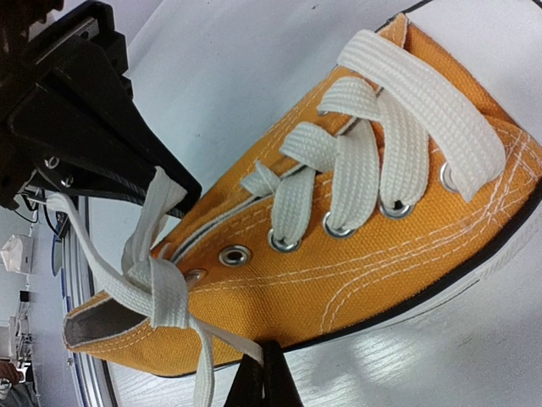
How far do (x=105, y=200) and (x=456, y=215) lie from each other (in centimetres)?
32.6

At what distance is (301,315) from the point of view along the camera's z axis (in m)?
0.082

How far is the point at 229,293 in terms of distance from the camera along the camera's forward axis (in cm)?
8.7

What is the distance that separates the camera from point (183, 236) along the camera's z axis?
9.0 cm

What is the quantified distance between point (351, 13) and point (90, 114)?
0.145 m

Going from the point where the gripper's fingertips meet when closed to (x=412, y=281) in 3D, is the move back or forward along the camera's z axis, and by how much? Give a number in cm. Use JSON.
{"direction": "back", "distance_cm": 2.5}

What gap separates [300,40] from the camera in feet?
0.521

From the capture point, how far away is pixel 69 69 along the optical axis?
8.5 cm

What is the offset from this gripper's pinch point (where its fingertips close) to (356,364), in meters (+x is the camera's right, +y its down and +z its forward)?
(0.034, 0.012, 0.006)

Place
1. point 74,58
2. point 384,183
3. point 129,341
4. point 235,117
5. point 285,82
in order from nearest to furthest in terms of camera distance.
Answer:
point 384,183, point 74,58, point 129,341, point 285,82, point 235,117

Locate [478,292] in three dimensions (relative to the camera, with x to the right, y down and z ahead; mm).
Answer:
(74, 31, 79)

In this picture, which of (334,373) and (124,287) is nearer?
(124,287)

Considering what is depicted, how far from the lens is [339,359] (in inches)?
4.15

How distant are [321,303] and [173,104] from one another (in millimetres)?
220

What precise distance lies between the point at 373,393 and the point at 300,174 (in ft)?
0.295

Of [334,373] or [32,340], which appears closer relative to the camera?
[334,373]

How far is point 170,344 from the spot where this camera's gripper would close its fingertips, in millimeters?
40

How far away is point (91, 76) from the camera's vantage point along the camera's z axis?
0.090 meters

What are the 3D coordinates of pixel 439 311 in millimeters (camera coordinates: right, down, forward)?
(62, 38, 86)

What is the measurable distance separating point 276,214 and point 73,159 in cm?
7.5

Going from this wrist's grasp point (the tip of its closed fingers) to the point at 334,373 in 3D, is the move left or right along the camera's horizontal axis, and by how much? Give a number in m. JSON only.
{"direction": "right", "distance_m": 0.026}

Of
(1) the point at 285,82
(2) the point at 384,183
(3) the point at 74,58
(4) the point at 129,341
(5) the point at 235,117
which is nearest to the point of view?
(2) the point at 384,183

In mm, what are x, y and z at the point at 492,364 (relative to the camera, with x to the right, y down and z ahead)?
(78, 55, 68)

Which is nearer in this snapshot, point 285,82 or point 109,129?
point 109,129

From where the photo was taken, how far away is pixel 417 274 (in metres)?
0.068

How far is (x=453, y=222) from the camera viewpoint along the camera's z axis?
0.061m
